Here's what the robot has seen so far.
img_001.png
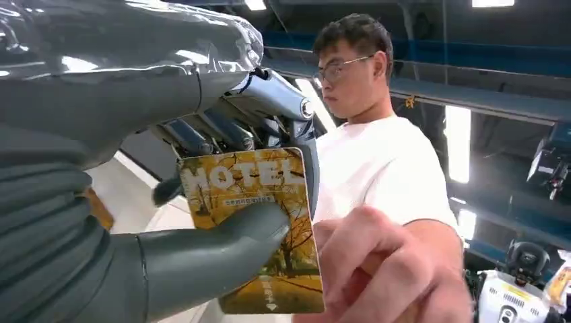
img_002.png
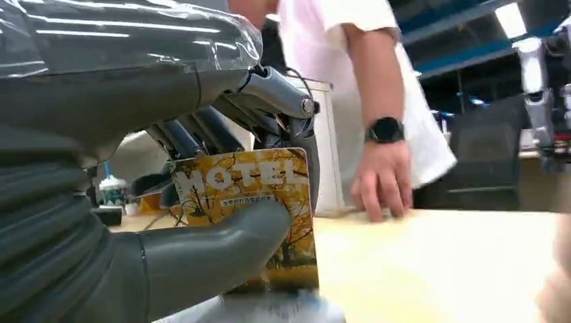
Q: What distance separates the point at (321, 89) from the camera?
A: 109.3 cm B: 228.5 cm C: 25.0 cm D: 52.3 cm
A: D: 52.3 cm
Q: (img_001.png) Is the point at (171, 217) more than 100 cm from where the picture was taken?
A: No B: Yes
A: A: No
